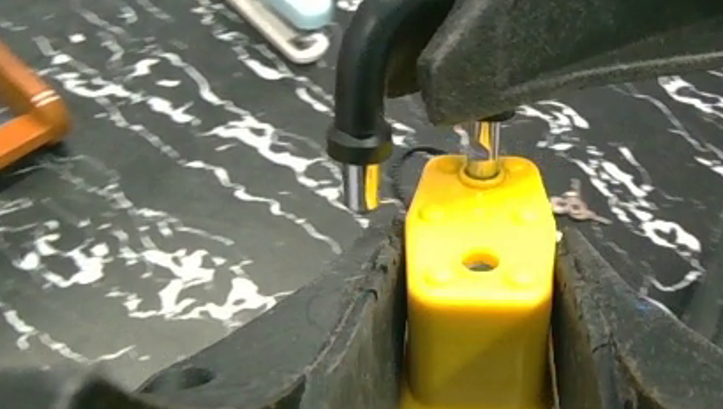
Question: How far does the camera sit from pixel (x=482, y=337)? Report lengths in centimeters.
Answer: It's roughly 11.8 centimeters from the lens.

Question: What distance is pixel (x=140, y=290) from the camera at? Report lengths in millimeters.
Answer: Around 449 millimeters.

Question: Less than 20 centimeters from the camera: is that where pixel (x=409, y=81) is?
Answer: yes

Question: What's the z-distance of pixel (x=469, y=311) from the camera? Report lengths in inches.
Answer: Maybe 4.6 inches.

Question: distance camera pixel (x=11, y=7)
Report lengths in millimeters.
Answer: Pixel (x=11, y=7) sits about 541 millimeters away.

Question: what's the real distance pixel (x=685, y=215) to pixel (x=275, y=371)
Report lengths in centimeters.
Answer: Straight line: 52.9 centimeters.

